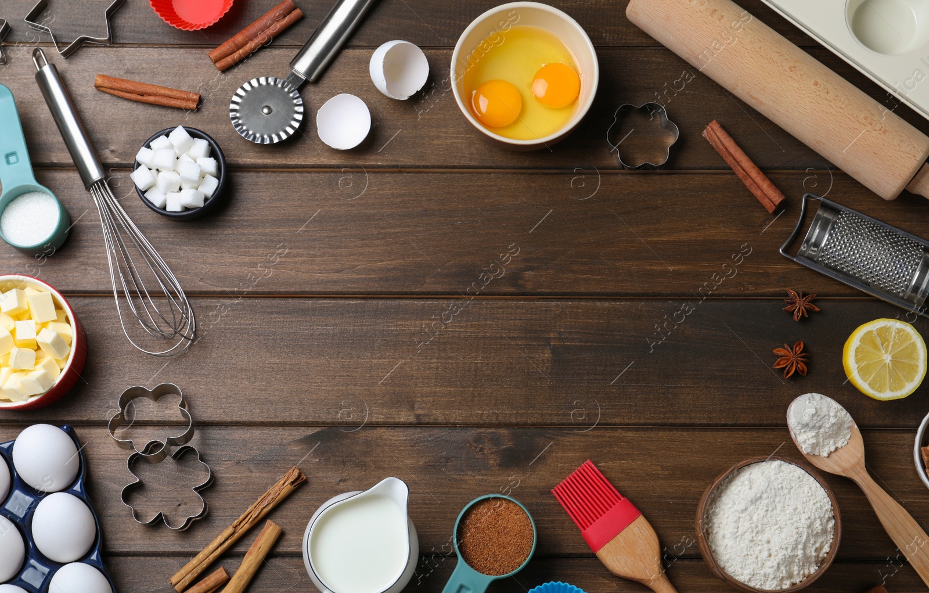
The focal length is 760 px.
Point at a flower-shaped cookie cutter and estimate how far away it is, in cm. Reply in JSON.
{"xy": [160, 512], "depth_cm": 53.5}
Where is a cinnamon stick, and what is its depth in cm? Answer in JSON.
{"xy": [147, 92], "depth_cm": 57.6}
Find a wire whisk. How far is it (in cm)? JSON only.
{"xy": [122, 237], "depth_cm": 56.8}
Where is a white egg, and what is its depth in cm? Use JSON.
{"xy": [63, 527], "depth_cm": 50.3}
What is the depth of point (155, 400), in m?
0.552
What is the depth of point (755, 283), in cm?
55.9
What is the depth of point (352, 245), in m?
0.564
